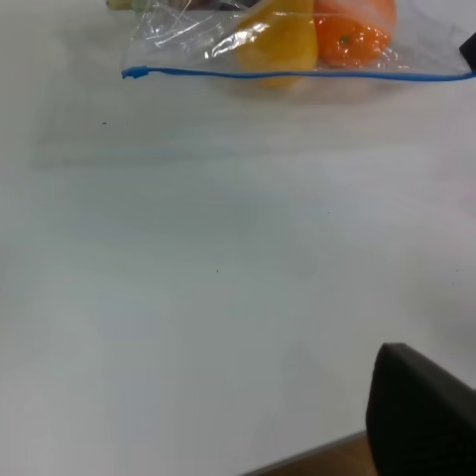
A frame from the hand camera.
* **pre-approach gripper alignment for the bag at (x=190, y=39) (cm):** right by 1.9, up by 3.4
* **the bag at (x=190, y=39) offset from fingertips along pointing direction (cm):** 42.1
